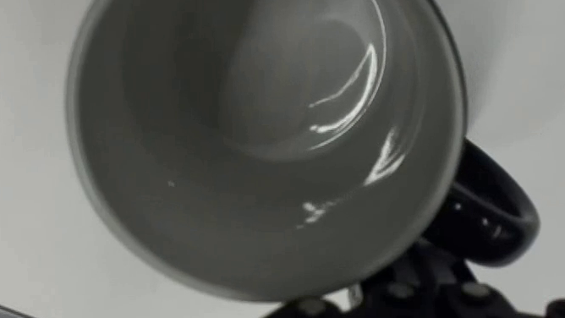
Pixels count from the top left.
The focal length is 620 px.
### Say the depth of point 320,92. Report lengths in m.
0.213

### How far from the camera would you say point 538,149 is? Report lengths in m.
0.224

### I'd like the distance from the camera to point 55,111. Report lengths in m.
0.232

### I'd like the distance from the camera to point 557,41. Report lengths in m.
0.212

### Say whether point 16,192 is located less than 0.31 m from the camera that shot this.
yep

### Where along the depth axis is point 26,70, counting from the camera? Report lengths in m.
0.229

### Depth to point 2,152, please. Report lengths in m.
0.240

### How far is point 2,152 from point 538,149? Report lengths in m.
0.201

